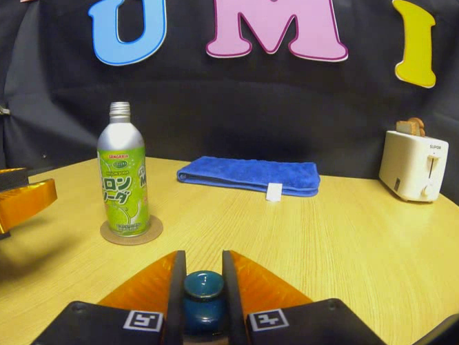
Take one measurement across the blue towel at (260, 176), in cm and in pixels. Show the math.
Real size ≈ 37.8 cm
Edges: (177, 172), (319, 180)
Size in the image = √((319 - 177)² + (180 - 172)²) = 142 px
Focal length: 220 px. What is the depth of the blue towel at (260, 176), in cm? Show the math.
Depth = focal length · real size / size in the image = 220 · 37.8 / 142 = 58.6 cm
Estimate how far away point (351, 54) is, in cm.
42.7
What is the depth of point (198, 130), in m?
0.704
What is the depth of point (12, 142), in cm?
61.6
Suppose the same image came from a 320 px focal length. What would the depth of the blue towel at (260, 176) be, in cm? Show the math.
Depth = focal length · real size / size in the image = 320 · 37.8 / 142 = 85.2 cm
